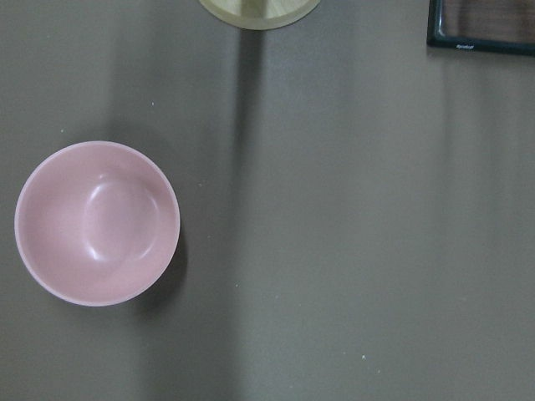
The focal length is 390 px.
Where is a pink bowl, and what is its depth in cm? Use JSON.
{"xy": [97, 215], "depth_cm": 36.9}
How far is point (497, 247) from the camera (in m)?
0.368
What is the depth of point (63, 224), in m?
0.355
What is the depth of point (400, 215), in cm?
36.9
